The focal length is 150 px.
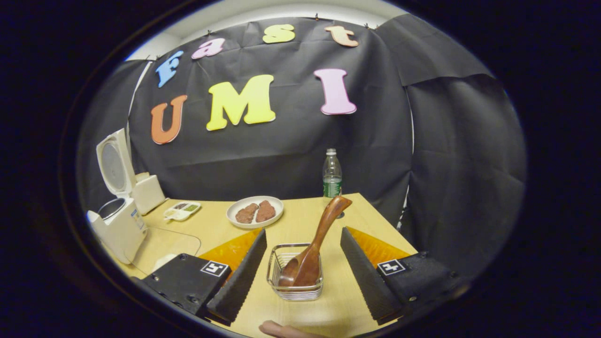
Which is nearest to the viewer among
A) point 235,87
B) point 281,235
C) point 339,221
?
point 281,235

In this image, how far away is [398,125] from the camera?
64.6cm

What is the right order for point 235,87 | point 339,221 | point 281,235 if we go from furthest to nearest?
1. point 235,87
2. point 339,221
3. point 281,235

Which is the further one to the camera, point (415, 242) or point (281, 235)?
point (415, 242)

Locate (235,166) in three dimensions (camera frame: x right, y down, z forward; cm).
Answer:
(-30.2, -3.0, 64.9)

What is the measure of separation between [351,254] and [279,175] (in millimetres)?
587

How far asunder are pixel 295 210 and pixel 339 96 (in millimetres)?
591

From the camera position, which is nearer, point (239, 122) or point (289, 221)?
point (289, 221)

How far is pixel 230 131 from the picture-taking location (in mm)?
626

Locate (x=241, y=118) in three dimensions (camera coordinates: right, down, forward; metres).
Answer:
(-0.279, -0.287, 0.623)

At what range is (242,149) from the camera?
0.64m

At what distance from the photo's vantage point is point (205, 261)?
0.214ft

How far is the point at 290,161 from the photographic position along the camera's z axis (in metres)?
0.66

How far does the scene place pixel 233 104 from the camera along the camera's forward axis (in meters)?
0.61

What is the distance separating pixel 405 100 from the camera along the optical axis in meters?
0.60

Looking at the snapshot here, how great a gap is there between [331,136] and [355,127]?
0.430ft

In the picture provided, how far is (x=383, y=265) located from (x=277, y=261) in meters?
0.19

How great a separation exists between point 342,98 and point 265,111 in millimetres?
364

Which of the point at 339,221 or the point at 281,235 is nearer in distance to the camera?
the point at 281,235

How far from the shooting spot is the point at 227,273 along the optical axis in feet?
0.20

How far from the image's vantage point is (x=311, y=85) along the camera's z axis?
599 millimetres

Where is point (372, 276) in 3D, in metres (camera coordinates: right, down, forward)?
(0.043, 0.071, 0.061)

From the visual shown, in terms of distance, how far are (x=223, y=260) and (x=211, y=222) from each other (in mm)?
442
